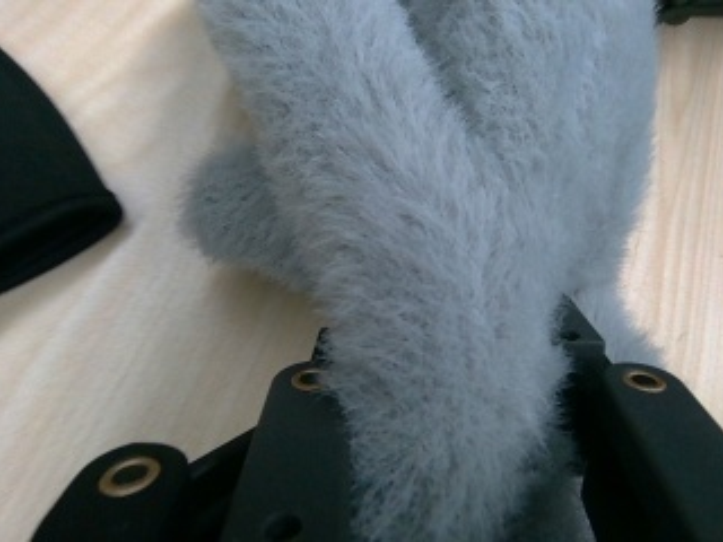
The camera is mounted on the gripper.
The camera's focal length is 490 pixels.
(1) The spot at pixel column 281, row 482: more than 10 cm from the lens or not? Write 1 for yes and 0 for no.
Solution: 0
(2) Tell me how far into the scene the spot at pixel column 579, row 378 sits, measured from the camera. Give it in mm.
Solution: 78
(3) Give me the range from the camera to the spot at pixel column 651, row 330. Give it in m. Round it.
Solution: 0.16
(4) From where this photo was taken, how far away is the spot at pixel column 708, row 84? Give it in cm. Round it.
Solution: 21
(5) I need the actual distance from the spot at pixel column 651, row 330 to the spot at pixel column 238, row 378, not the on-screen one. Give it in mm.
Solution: 134
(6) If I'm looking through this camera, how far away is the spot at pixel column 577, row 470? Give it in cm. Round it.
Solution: 7
